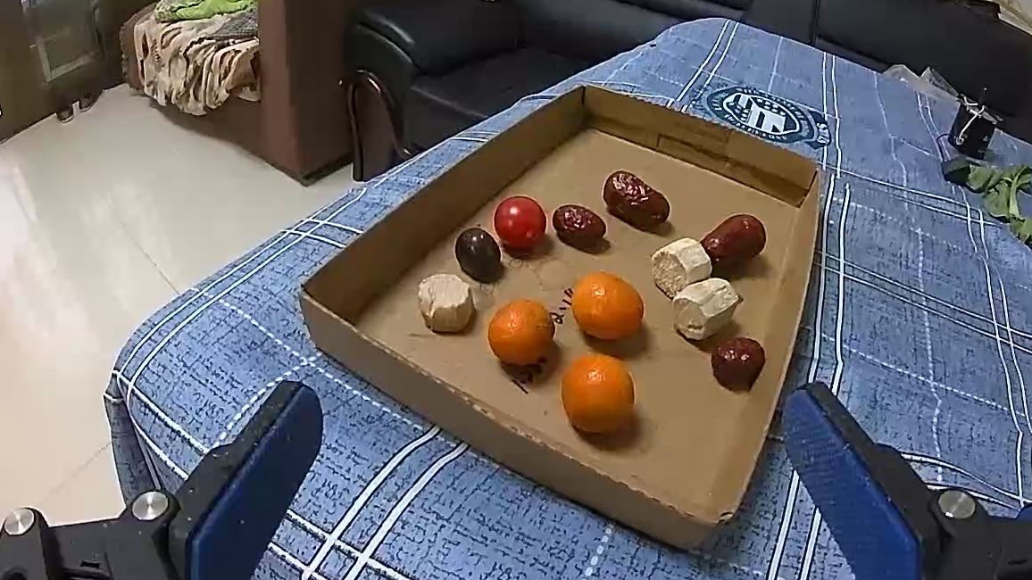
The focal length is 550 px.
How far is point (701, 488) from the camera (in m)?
0.207
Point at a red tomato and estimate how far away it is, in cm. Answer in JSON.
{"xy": [519, 222], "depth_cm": 30.4}
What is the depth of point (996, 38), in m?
1.046
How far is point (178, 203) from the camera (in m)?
1.523
